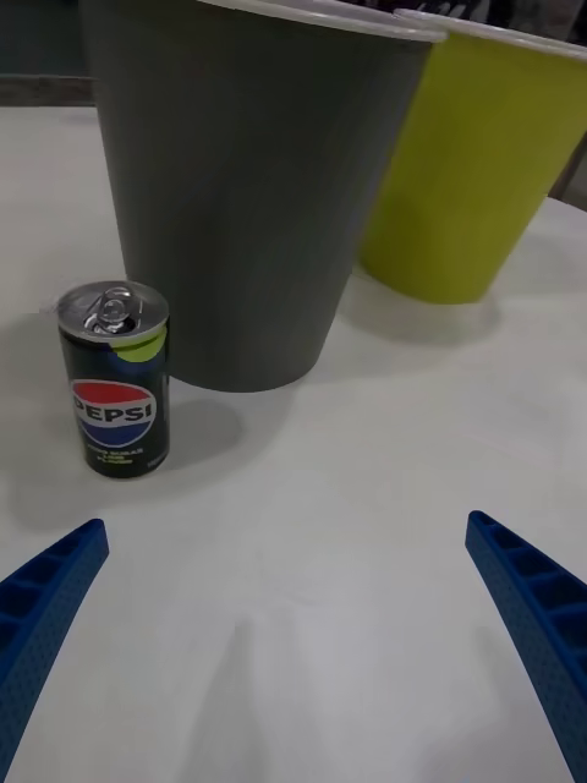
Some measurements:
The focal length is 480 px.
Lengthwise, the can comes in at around 4.4 inches.
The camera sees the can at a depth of 9.1 inches.
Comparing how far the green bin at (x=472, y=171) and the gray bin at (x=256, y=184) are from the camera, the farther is the green bin.
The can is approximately 1.9 inches in width.
